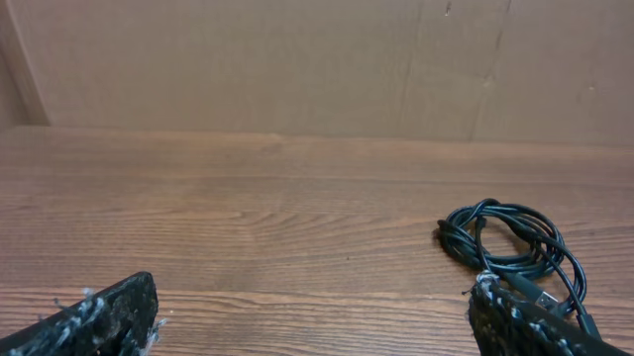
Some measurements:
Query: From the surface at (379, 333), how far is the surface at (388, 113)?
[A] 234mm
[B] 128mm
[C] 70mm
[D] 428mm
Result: [D]
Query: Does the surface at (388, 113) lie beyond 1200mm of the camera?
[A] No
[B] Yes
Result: [A]
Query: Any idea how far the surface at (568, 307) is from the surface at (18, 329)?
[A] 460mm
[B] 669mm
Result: [A]
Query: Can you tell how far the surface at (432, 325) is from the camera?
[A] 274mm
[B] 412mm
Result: [A]
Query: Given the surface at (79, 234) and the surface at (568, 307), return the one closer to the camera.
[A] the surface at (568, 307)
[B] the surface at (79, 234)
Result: [A]
